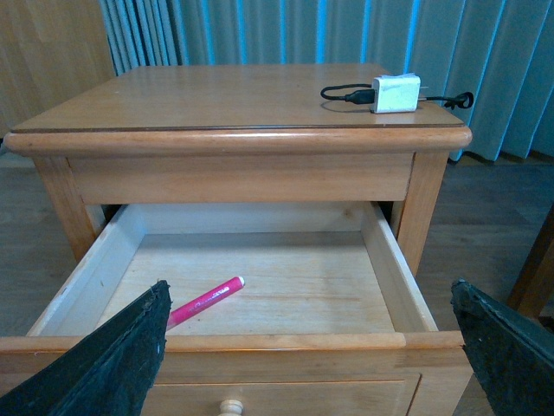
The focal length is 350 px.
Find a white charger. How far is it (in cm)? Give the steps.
Location: (396, 93)
Endpoints: (394, 76), (396, 111)
Apparent size = sqrt((396 - 394)^2 + (111 - 76)^2) = 35 px
Real size ≈ 3.9 cm
Distance = focal length * real size / apparent size = 350 * 3.9 / 35 = 39.0 cm
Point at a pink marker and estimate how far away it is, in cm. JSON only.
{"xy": [218, 294], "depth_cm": 41.5}
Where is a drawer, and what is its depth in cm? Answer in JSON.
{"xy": [330, 325], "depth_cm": 38.4}
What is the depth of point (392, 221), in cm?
43.2
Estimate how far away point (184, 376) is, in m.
0.26
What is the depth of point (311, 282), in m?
0.44
